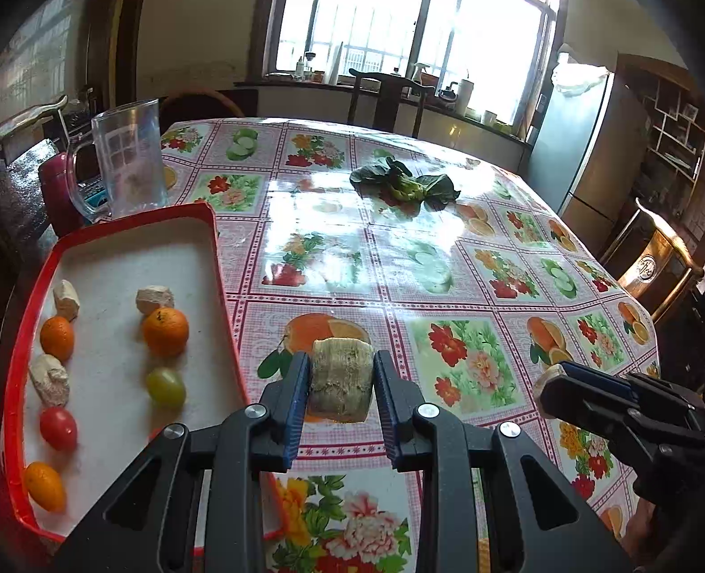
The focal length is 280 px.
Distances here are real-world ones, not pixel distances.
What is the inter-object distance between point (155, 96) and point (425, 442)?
205.8 centimetres

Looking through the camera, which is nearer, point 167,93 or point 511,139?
point 167,93

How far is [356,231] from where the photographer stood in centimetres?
31.7

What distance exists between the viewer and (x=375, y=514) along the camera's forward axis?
0.12m

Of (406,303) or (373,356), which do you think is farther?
(406,303)

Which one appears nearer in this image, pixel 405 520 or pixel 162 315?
pixel 405 520

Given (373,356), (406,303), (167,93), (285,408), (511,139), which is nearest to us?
(285,408)

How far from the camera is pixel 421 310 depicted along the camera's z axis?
24.9 cm

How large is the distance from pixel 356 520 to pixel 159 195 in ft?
1.19

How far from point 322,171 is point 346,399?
37.6 cm

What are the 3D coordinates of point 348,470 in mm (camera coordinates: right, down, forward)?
(-1, 110, 138)

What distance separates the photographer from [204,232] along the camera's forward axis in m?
0.26

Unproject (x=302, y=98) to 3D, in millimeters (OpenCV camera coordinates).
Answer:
(-272, -1078, 1289)

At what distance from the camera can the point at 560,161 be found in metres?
1.16

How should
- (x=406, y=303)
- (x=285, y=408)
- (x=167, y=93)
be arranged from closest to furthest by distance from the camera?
(x=285, y=408) < (x=406, y=303) < (x=167, y=93)

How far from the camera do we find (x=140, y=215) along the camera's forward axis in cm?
22.8

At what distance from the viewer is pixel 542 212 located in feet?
1.58

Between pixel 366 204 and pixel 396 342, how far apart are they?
0.22 meters

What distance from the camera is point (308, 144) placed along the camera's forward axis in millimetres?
425

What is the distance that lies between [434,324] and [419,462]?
18.0cm

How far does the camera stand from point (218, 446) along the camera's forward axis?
0.199 feet

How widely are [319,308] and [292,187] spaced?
8.51 inches

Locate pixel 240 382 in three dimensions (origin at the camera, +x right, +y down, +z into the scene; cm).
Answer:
(-6.5, 5.6, 14.3)
